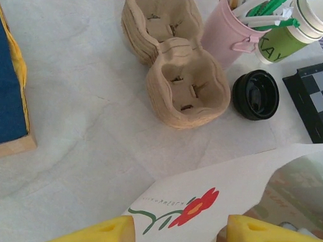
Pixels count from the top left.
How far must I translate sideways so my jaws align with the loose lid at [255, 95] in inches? 5.7 right
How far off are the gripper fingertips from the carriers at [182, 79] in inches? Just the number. 12.2
